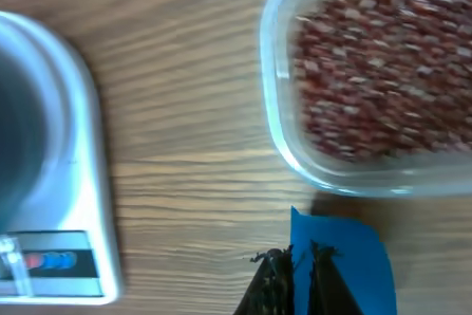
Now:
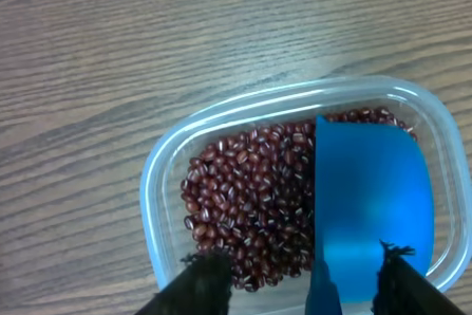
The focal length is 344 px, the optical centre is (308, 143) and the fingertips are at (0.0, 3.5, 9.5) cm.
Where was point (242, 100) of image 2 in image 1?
out of view
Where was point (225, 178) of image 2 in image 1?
[339, 39]
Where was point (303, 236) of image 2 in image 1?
[414, 115]
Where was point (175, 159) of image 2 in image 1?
[297, 3]
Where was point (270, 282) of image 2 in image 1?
[374, 154]
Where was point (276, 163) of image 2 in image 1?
[395, 30]
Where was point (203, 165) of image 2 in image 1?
[320, 21]
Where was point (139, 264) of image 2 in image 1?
[239, 137]
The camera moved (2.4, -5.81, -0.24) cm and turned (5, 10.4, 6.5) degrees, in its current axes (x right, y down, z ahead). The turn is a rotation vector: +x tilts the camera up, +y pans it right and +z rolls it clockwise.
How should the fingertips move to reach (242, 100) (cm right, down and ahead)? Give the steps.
Same point in image 1: out of view, so can't triangulate
Depth by eye ~ 16.4 cm
Right of the camera = (x - centre x) * depth / focal length = (242 - 308) * 16.4 / 344 = -3.1 cm
Down from the camera = (y - centre y) * depth / focal length = (100 - 143) * 16.4 / 344 = -2.0 cm
From the fingertips = (right, down, depth) - fingertips = (-3.1, -2.0, 16.4) - (0.0, 3.5, 9.5) = (-3.1, -5.5, 6.9) cm
If I closed now, would that point be between the fingertips? no
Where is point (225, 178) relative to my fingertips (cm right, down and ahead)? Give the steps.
Same point in image 1: (339, 39)
Lens distortion: small
With the camera's turn undone = (339, 39) rotated by (-5, -10.4, -6.5) degrees = (266, 71)
Shift in y = 71 - 178 = -107 px
Pixels from centre = 71 - 143 = -72 px
Depth = (focal length * move down - pixels from centre * move ahead) / shift = (344 * (-5.81) - (-72) * (-0.24)) / (-107) = (-1998.64 - 17.28) / (-107) = -2015.92 / (-107) = 18.8 cm
Right of the camera = (x - centre x) * depth / focal length = (225 - 308) * 18.8 / 344 = -4.5 cm
Down from the camera = (y - centre y) * depth / focal length = (178 - 143) * 18.8 / 344 = 1.9 cm
From the fingertips = (right, down, depth) - fingertips = (-4.5, 1.9, 18.8) - (0.0, 3.5, 9.5) = (-4.5, -1.6, 9.3) cm
If I closed now, would that point be between the fingertips? no
